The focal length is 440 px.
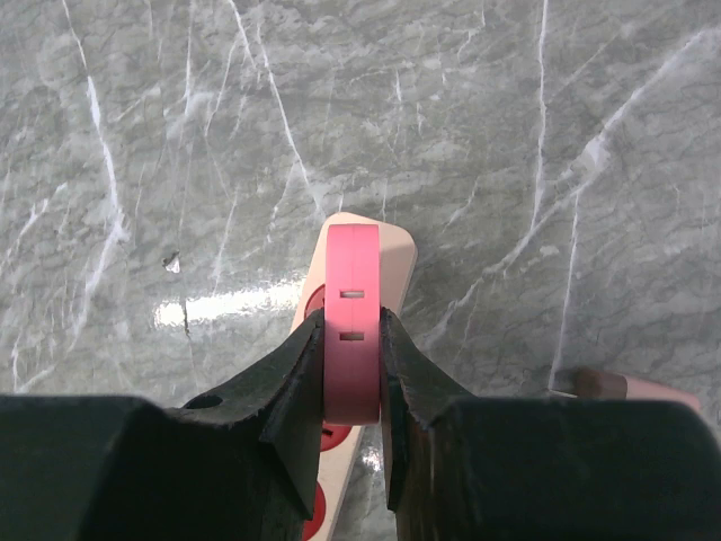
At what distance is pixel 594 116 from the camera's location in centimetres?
22.4

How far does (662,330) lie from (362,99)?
193mm

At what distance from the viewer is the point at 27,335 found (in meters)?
0.26

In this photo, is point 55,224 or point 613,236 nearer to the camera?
point 613,236

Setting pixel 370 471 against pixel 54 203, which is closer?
pixel 370 471

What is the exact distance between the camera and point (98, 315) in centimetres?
25.3

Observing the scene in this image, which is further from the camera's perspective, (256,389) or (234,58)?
(234,58)

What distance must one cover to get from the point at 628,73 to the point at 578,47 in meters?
0.03

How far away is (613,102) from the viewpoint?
8.81 inches

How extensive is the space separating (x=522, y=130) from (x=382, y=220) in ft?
0.28

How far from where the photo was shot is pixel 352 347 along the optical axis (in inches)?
5.08

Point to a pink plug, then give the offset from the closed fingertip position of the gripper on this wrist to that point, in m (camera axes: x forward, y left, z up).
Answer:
(352, 339), offset (-0.018, 0.000, -0.003)

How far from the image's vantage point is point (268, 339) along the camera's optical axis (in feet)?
0.78

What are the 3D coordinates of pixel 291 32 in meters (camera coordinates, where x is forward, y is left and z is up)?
(0.249, 0.044, 0.133)

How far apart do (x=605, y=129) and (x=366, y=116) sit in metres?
0.12

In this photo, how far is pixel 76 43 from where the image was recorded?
266 mm

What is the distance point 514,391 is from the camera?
0.22m

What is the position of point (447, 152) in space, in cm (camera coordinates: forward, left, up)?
(23.3, -4.1, 6.1)
